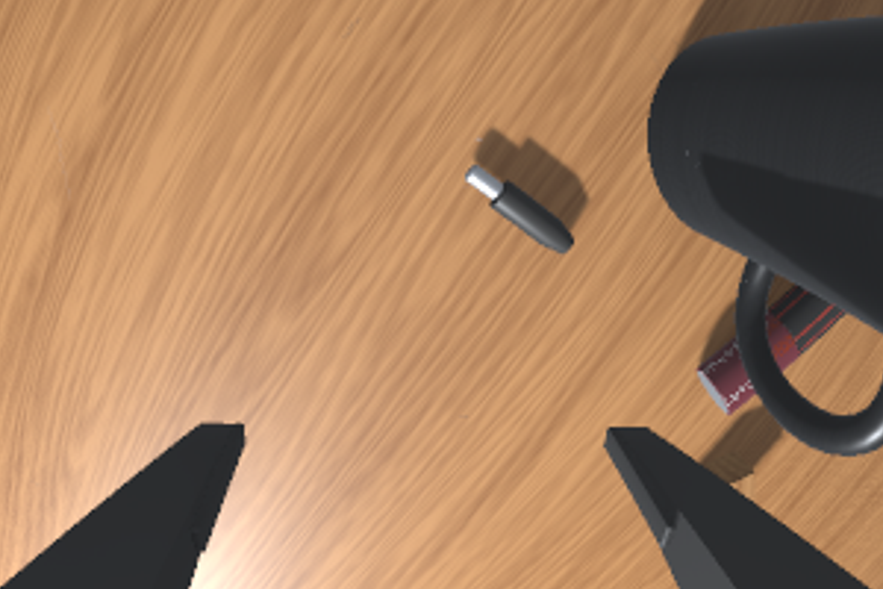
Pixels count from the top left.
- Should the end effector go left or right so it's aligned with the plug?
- right
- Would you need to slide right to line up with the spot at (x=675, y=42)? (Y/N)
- Y
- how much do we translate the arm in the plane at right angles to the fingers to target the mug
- 7.0 cm to the right, then 6.0 cm up
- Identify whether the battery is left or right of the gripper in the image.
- right
